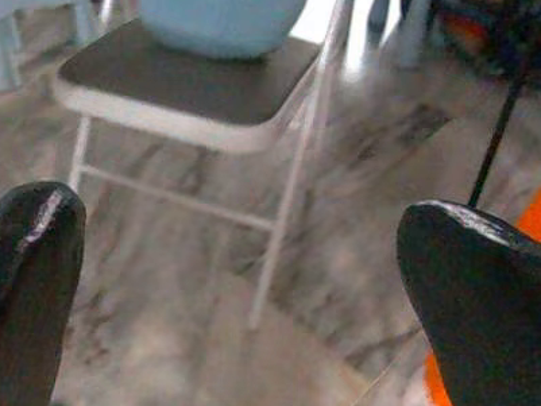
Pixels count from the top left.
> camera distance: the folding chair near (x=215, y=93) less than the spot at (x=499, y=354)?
no
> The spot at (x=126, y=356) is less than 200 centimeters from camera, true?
yes
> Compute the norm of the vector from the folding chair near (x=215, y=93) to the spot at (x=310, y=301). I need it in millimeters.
roughly 445 millimeters
